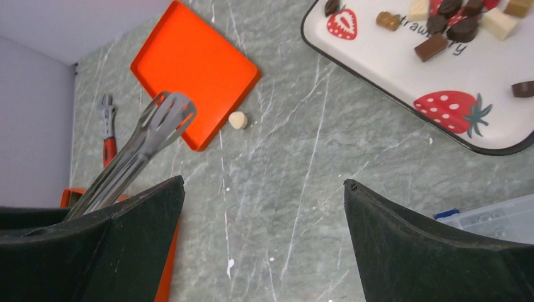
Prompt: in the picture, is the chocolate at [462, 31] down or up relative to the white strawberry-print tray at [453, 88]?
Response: up

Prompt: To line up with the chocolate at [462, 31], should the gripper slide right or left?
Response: right

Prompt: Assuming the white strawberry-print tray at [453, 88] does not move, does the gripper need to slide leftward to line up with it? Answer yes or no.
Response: no

